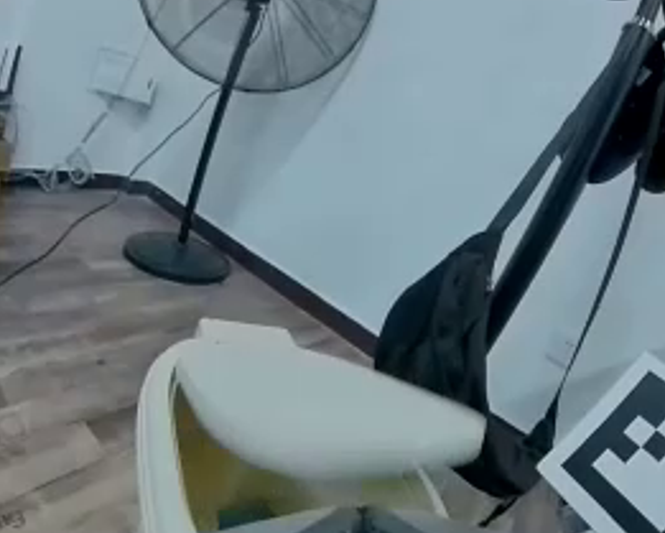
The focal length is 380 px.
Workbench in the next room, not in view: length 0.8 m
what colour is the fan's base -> Black
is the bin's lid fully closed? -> No, the lid is partly open.
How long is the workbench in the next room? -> The workbench is 0.8 m long.
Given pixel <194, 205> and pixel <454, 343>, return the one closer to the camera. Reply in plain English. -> Pixel <454, 343>, it seems.
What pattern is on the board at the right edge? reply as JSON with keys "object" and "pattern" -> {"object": "board at right edge", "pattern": "black and white square marker"}
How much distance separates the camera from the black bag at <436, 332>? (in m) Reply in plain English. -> 0.50 m from the camera.
